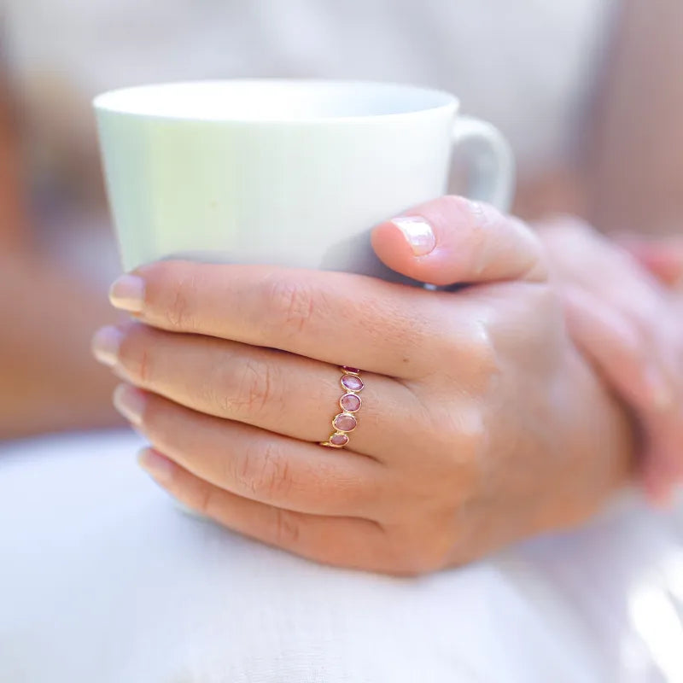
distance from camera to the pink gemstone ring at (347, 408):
27.2 cm
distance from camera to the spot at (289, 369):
27.0 cm
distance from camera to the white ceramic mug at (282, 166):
25.1 cm
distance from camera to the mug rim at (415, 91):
30.4 cm
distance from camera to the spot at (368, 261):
27.6 cm
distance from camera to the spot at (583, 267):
39.6 cm
